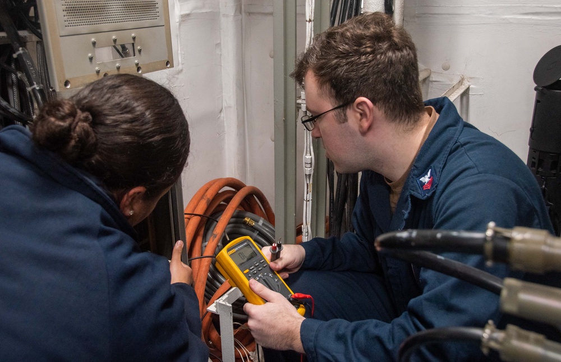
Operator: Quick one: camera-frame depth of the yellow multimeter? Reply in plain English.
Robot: The yellow multimeter is at a depth of 1182 mm.
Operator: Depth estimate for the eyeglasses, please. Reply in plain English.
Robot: The eyeglasses sit 1208 mm from the camera.
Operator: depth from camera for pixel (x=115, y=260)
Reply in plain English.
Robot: The distance between the camera and pixel (x=115, y=260) comes out to 899 mm.
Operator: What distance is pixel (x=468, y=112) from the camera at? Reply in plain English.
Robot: Seen from the camera, pixel (x=468, y=112) lies at a depth of 1634 mm.
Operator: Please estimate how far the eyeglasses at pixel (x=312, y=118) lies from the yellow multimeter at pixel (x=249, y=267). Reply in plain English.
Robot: The real-world distance between the eyeglasses at pixel (x=312, y=118) and the yellow multimeter at pixel (x=249, y=267) is approximately 300 mm.
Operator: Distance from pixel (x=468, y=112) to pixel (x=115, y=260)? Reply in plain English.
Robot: Pixel (x=115, y=260) and pixel (x=468, y=112) sit about 1057 mm from each other.
